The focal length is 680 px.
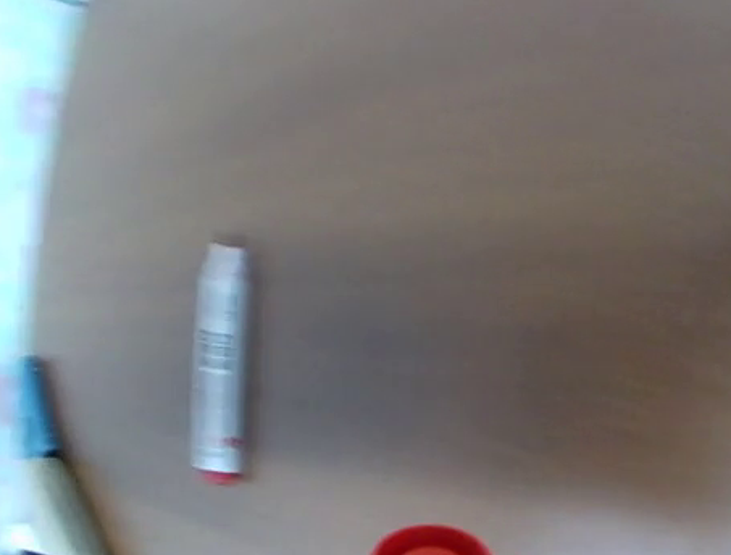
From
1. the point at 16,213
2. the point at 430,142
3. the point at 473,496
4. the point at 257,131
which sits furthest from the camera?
the point at 16,213

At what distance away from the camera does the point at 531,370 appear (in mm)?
239

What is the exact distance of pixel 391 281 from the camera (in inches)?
11.48

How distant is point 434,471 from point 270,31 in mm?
268

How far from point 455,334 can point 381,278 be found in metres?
0.05

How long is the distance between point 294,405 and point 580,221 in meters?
0.17

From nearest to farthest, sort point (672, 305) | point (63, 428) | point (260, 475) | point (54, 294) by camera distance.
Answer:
point (672, 305)
point (260, 475)
point (63, 428)
point (54, 294)

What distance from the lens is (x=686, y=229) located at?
20.5 cm

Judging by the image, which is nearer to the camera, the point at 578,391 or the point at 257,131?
the point at 578,391

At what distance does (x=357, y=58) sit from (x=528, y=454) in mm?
205

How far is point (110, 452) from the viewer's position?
464 millimetres

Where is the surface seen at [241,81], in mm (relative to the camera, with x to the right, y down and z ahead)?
(-78, -118, 398)

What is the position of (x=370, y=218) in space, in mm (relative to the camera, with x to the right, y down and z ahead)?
(2, -26, 305)

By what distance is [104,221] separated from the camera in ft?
1.68

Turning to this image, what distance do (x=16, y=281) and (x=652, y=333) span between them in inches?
25.92

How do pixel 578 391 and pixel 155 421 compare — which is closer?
pixel 578 391

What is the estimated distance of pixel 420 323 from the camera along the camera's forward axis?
27.8 cm

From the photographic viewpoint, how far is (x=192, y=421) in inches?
15.28

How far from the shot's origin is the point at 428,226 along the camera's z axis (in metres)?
0.28

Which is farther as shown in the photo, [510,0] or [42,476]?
[42,476]

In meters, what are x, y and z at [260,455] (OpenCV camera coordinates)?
(-0.055, 0.091, 0.341)

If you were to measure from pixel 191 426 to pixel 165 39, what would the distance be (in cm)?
29.3

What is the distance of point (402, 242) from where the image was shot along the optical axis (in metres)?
0.29
